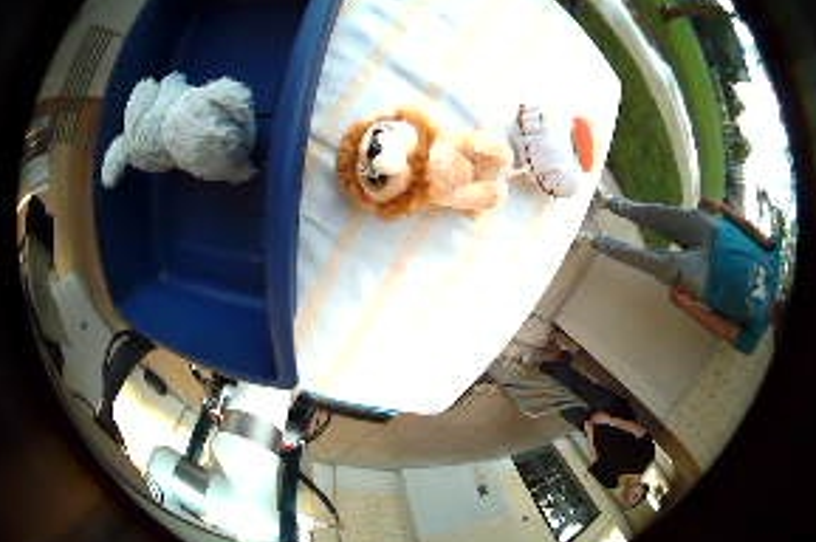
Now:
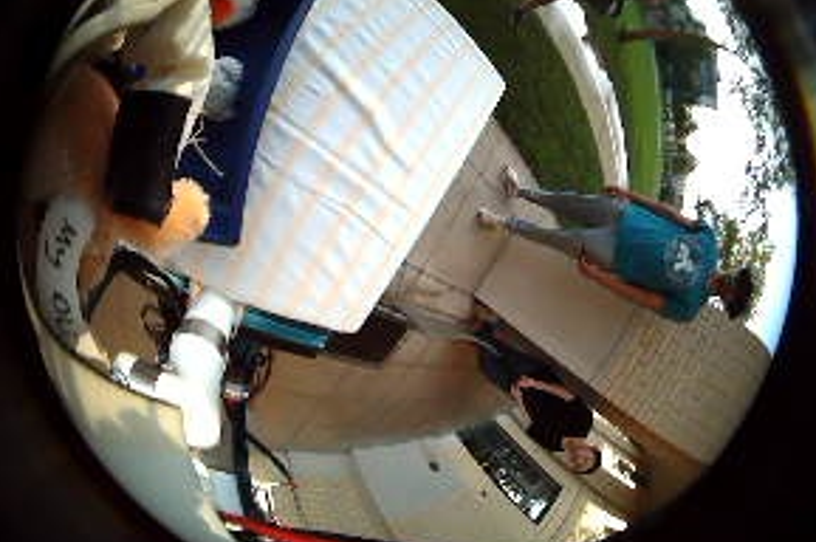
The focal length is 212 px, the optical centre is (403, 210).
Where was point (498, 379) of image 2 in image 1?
[571, 413]
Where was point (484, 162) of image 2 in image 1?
hidden
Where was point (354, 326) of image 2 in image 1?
[441, 408]
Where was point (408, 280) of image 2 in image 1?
hidden
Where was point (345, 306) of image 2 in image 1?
[434, 393]
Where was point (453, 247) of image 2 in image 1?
hidden
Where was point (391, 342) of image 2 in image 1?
hidden
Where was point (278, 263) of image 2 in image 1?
[347, 358]
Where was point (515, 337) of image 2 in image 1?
[593, 367]
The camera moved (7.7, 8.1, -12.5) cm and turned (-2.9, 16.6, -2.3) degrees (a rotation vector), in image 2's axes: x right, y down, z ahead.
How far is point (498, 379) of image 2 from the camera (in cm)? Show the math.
Same point in image 1: (571, 413)
Lens distortion: too large to triangulate
Depth by eye ≈ 129.1 cm
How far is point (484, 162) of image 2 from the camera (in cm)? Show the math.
Same point in image 1: hidden, so can't triangulate
Depth by eye ≈ 144.8 cm
